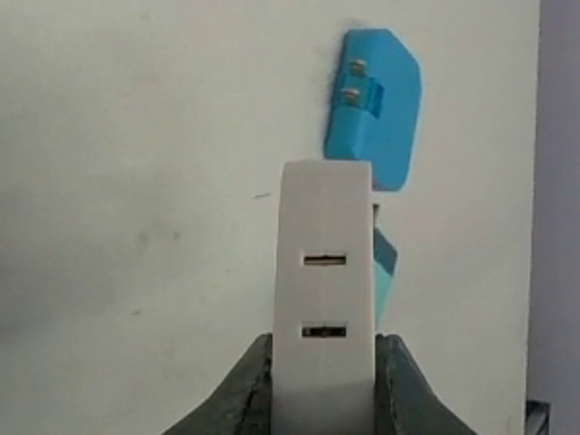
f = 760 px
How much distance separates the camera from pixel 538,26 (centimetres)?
58.6 cm

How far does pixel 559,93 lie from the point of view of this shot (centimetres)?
64.6 cm

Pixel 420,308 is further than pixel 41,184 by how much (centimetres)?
22.2 cm

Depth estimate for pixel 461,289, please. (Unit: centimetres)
47.4 cm

